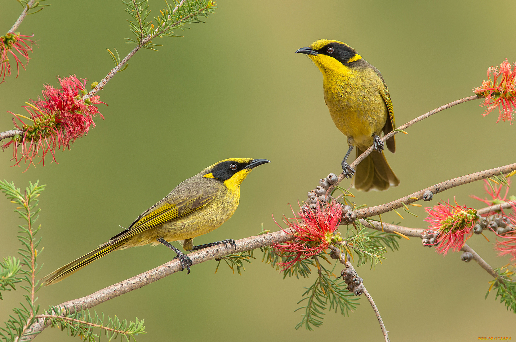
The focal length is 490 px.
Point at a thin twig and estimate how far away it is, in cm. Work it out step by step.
Position in the image: (402, 127)
Edges: (328, 189), (475, 95)
Apparent size = √((475 - 328)² + (189 - 95)²) = 174 px
Physical size ≈ 11.6 cm
Distance from the camera = focal length · physical size / apparent size = 490 · 11.6 / 174 = 32.7 cm
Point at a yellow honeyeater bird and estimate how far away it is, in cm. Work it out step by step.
Position in the image: (180, 215)
Edges: (45, 285), (268, 161)
Apparent size = √((268 - 45)² + (285 - 161)²) = 255 px
Physical size ≈ 20.1 cm
Distance from the camera = focal length · physical size / apparent size = 490 · 20.1 / 255 = 38.6 cm
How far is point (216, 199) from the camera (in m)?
0.40
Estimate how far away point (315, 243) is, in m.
0.30
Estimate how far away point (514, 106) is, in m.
0.29
